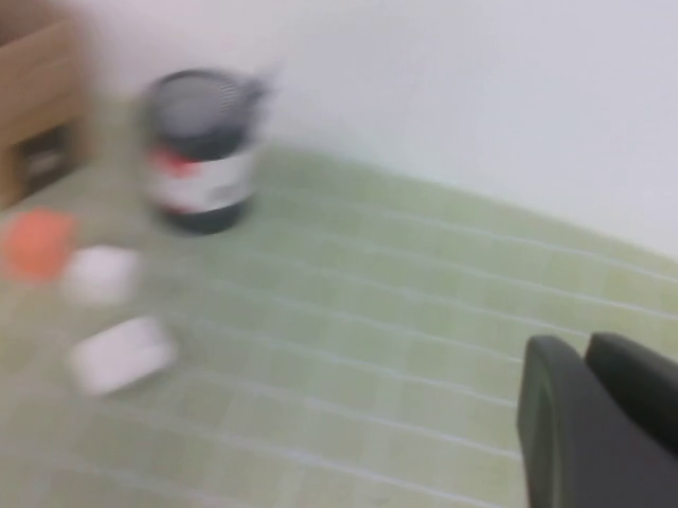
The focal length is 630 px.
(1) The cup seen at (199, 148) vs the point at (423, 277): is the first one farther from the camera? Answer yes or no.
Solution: No
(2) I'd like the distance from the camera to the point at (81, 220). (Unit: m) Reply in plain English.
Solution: The camera is separated from the point at (81, 220) by 0.531 m.
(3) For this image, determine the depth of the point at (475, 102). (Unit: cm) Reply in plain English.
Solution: Along the camera's viewing axis, the point at (475, 102) is 52.7 cm out.
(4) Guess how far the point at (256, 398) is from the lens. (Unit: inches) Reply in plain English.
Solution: Relative to the camera, the point at (256, 398) sits at a depth of 17.4 in.
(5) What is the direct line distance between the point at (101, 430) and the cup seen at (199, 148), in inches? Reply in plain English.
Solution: A straight line from the point at (101, 430) to the cup seen at (199, 148) would be 8.0 in long.
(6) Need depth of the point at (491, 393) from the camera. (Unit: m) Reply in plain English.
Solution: From the viewpoint of this photo, the point at (491, 393) is 0.470 m away.
